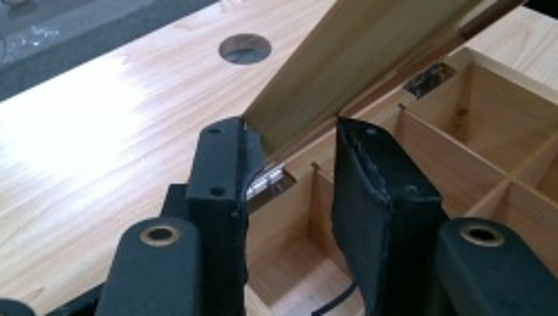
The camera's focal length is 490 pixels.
distance camera pixel (x=218, y=23)
Answer: 18.8 in.
Report the depth value at pixel (x=283, y=19).
Answer: 19.0 in.
Estimate the true distance between pixel (x=45, y=16) and pixel (x=283, y=19).
Answer: 60.3 in.
Could you check which is nearer to the camera, pixel (x=7, y=231) or pixel (x=458, y=249)?
Answer: Pixel (x=458, y=249).
Pixel (x=397, y=171) is how far from the camera?
Answer: 3.3 in.
